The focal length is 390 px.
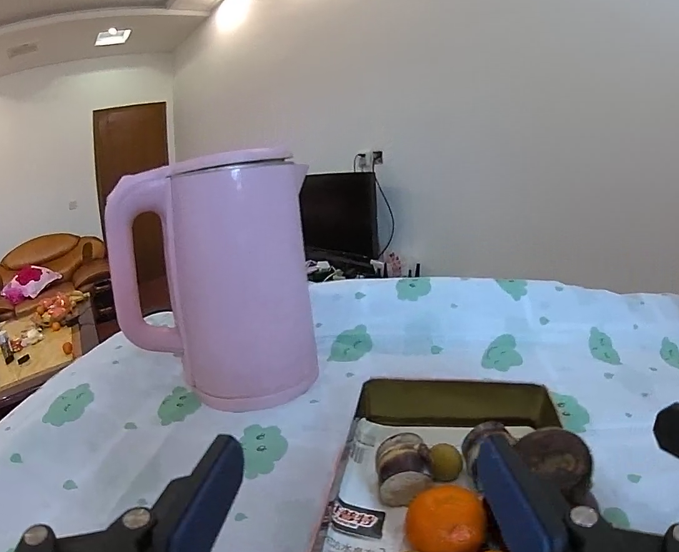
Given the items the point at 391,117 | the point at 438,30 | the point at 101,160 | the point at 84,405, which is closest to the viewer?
the point at 84,405

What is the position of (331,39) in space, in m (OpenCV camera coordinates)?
(-0.066, -1.416, 1.960)

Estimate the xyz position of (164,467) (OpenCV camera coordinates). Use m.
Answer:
(-0.140, 0.143, 0.249)

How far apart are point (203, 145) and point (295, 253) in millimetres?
3483

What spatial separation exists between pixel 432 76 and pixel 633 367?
1.609 metres

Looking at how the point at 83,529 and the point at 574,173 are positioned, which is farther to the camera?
the point at 574,173

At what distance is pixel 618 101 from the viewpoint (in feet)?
3.334

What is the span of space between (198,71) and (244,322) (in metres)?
3.847

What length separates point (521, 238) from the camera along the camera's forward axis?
4.710 ft

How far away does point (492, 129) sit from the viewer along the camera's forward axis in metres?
1.430

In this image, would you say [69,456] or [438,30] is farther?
[438,30]

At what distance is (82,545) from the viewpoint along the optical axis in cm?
5.5

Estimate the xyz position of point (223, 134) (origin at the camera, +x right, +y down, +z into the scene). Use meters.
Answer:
(-0.992, -1.238, 3.032)

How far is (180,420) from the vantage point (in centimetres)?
31.3

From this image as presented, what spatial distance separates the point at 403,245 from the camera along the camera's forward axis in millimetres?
1902

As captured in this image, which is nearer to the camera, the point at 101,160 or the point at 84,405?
the point at 84,405

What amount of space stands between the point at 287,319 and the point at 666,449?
11.94 inches

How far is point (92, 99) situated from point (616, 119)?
4468 millimetres

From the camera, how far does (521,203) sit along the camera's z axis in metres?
1.409

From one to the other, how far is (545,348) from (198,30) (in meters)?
4.174

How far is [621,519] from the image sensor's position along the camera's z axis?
0.529 feet

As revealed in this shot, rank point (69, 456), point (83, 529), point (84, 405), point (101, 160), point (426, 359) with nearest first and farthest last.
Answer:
point (83, 529)
point (69, 456)
point (84, 405)
point (426, 359)
point (101, 160)

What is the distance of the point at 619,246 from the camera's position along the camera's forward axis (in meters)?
1.136
